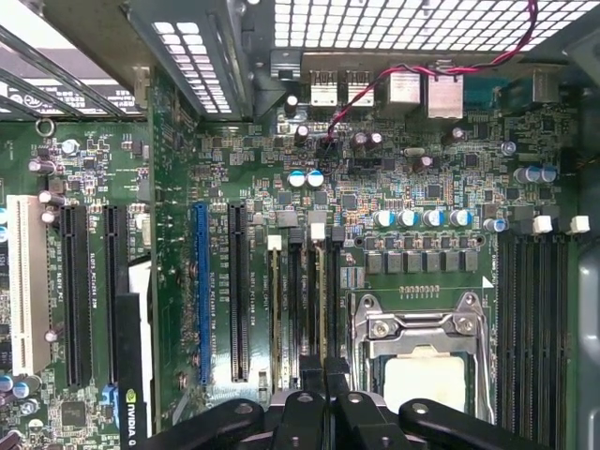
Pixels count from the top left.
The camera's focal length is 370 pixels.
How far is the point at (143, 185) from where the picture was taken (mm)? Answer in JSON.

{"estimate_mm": 182}

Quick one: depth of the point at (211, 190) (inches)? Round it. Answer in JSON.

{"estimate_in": 8}

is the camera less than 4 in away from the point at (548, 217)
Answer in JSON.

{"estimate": false}

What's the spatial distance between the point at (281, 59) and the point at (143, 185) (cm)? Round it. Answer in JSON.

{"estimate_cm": 9}

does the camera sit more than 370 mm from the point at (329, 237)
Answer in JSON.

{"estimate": false}

